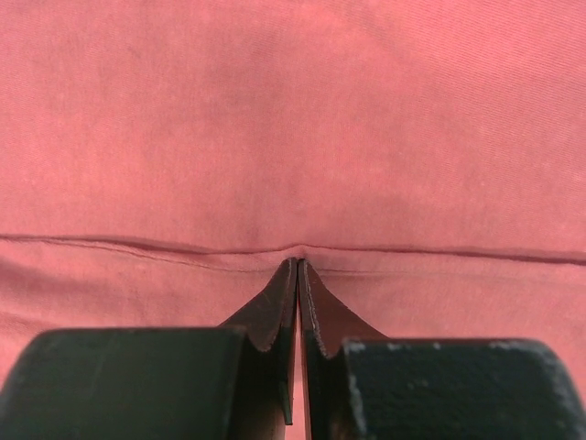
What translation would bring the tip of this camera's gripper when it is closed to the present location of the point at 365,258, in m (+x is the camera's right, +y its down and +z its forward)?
(0.028, -0.004, 0.000)

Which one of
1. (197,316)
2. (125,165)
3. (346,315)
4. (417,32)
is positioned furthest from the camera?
(197,316)

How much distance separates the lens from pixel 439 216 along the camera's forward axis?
0.144 metres

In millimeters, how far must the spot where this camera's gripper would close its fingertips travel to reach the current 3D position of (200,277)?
44

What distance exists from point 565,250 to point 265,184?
0.413ft

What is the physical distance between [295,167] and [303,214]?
2.0cm

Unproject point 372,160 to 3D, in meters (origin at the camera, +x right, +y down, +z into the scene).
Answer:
(0.027, -0.025, 0.137)

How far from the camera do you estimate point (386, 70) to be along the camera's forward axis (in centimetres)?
12.5

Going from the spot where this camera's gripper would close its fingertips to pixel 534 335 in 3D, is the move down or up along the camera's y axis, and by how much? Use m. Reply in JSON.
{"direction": "down", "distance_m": 0.032}

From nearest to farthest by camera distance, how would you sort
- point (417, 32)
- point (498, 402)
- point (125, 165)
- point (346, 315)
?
point (498, 402) < point (346, 315) < point (417, 32) < point (125, 165)

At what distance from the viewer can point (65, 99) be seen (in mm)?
134

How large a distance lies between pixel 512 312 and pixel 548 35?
11.0 centimetres

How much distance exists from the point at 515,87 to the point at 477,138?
0.021m

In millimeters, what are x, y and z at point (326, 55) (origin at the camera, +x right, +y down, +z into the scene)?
(9, -59, 124)

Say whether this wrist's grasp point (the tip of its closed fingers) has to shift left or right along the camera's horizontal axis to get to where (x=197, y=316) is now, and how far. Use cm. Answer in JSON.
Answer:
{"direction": "left", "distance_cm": 4.6}

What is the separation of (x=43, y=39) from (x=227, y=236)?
0.096 m

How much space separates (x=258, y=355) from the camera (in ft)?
0.142

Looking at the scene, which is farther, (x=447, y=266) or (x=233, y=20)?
(x=447, y=266)

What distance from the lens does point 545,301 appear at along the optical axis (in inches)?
6.15

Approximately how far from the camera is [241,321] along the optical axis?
0.277 feet

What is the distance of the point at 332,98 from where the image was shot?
129mm

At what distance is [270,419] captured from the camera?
62 millimetres

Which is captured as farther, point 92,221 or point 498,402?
point 92,221

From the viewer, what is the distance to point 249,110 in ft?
0.433

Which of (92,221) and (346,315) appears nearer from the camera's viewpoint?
(346,315)

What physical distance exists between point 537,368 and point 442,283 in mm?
130

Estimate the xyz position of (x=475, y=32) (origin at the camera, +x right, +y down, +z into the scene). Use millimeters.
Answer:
(59, -65, 120)
